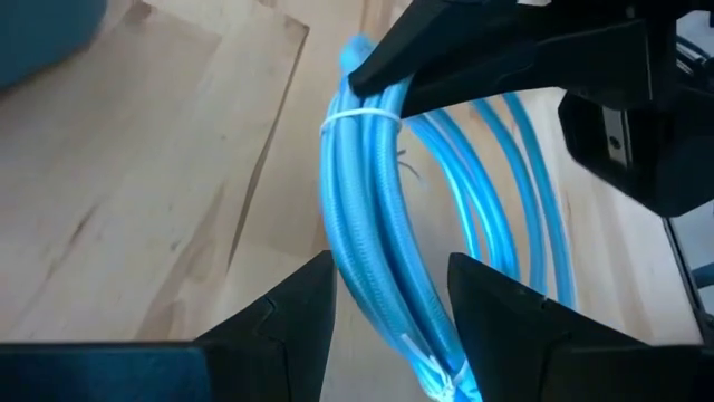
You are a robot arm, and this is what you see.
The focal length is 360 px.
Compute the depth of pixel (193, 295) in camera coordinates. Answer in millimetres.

149 millimetres

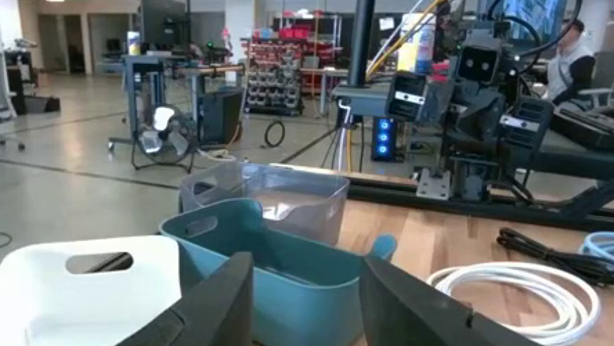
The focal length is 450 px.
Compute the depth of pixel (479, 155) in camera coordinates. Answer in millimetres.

689 millimetres

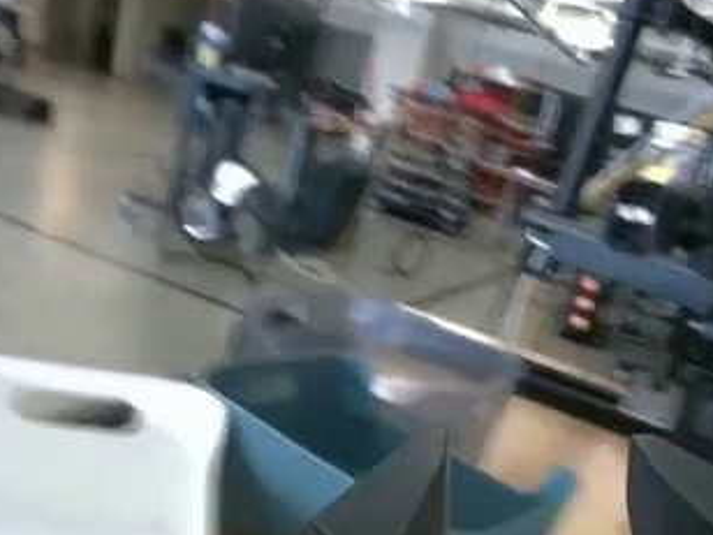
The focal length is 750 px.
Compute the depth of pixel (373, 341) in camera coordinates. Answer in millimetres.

549 millimetres

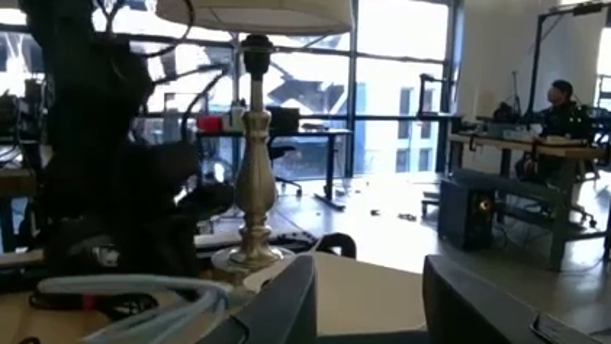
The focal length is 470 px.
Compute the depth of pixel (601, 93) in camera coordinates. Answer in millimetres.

5015 millimetres

